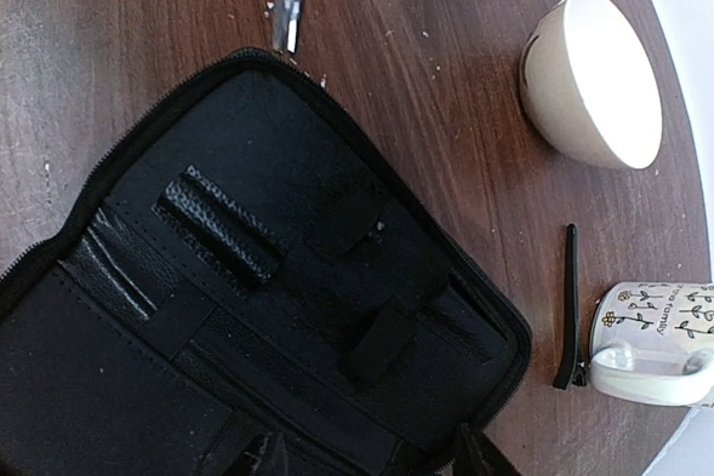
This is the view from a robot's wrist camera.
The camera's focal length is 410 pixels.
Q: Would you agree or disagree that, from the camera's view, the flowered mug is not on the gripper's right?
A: disagree
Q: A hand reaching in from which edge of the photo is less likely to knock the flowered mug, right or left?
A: left
